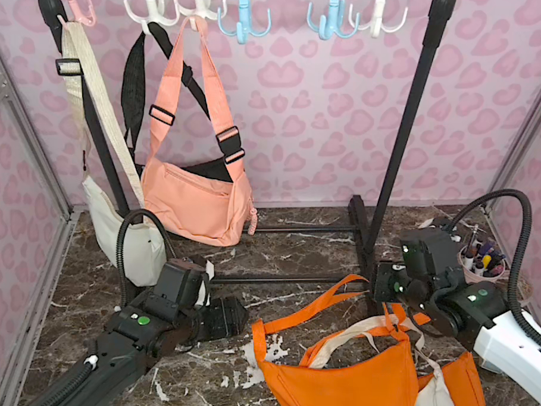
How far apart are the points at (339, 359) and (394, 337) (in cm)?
12.6
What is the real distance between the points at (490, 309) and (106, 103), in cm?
63.7
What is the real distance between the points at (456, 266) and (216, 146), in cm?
44.3
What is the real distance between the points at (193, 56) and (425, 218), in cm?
72.4
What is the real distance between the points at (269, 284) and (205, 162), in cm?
32.2
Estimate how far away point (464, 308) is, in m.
0.55
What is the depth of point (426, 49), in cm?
69.9
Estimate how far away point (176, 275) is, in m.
0.62
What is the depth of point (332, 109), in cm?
105.1
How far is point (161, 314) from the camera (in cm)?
62.9
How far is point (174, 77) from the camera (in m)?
0.74
